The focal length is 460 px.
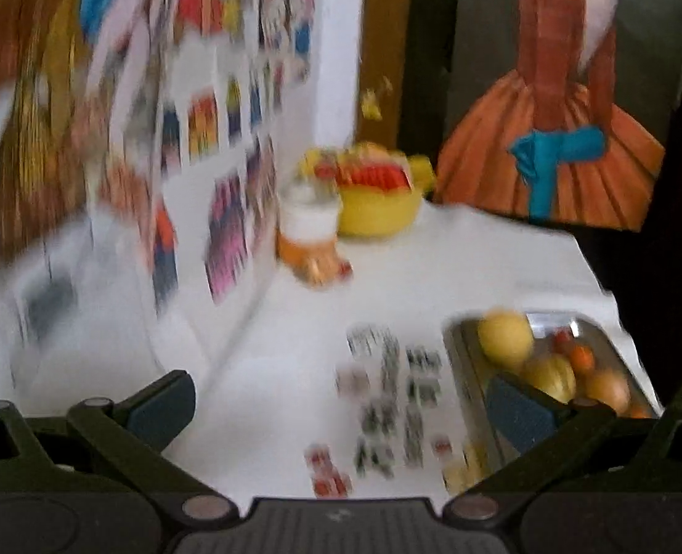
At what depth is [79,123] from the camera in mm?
198

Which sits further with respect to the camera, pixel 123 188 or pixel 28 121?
pixel 123 188

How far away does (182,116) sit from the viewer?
0.299 metres

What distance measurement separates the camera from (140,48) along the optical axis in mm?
233

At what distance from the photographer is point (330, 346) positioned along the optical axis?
49.5 cm

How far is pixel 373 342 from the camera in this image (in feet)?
1.652

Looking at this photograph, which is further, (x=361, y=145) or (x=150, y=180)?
(x=361, y=145)

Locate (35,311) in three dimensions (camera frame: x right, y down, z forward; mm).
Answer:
(-150, 18, 189)

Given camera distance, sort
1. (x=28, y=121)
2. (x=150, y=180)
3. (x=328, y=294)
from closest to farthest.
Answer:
1. (x=28, y=121)
2. (x=150, y=180)
3. (x=328, y=294)

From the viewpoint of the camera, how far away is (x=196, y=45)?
29.8 cm

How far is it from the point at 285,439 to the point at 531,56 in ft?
3.054

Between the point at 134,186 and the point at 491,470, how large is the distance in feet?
1.157

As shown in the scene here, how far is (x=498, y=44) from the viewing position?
869 mm

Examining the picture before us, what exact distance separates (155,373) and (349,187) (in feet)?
1.269

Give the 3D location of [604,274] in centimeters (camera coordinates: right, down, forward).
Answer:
(73.8, -0.3, 113.5)

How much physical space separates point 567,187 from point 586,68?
29.9cm

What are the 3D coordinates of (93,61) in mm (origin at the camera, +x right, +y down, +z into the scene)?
(-130, -112, 195)

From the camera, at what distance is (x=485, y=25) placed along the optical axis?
852 millimetres

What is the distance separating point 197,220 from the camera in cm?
35.5

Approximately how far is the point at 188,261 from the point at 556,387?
345 millimetres

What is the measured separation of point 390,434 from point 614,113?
37.79 inches

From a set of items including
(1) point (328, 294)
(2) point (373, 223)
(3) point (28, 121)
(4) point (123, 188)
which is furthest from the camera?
(2) point (373, 223)

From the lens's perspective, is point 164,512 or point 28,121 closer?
point 164,512
